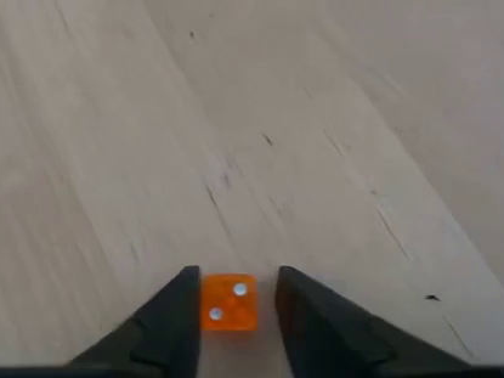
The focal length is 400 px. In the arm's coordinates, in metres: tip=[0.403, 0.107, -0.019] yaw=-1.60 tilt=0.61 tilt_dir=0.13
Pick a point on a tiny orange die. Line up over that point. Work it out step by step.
Tiny orange die: at (228, 303)
Spot straight below the gripper: (244, 284)
Offset right in the image ≈ -0.004 m
Offset up in the image ≈ -0.006 m
Image right, in the arm's axes = (cos(yaw), sin(yaw)) = (cos(-1.60), sin(-1.60)) = (-0.029, -1.000)
Image up, in the arm's axes = (-sin(yaw), cos(yaw)) = (1.000, -0.029)
Move = offset right × image right + offset up × image up = -0.004 × (-0.029, -1.000) + (-0.006) × (1.000, -0.029) = (-0.006, 0.004) m
New position = tip + move = (0.403, 0.107) + (-0.006, 0.004) = (0.397, 0.111) m
Distance to move = √((-0.006)² + 0.004²) = 0.007 m
Lined up before the move (within 0.02 m)? 0.007 < 0.02, so yes
